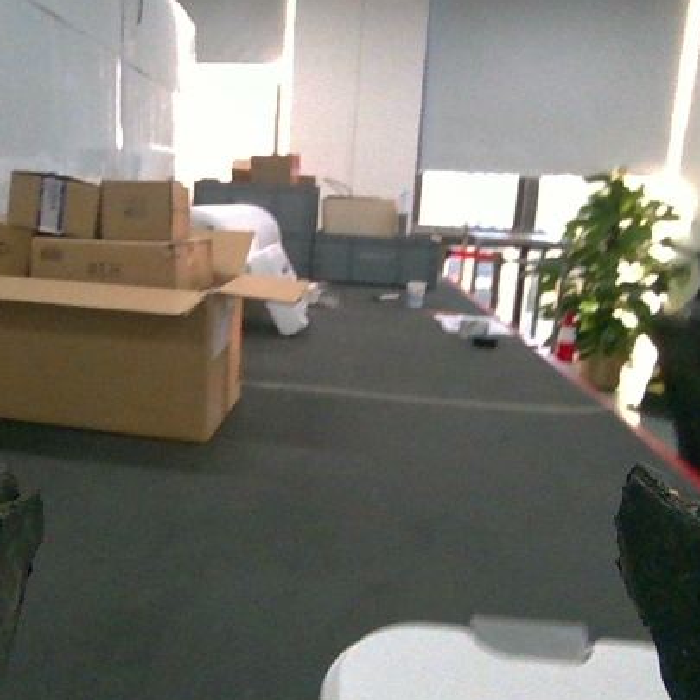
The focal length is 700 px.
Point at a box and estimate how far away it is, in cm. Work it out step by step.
Location: (142, 210)
Edges: (101, 210), (189, 210)
Size in pixels = 189 - 101 = 88 px
Physical size: about 15.0 cm
Distance = focal length * physical size / size in pixels = 700 * 15.0 / 88 = 119.3 cm
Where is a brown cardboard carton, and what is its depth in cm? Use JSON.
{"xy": [0, 244], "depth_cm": 116.9}
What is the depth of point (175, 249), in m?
1.105
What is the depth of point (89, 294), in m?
1.054
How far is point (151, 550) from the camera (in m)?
0.798
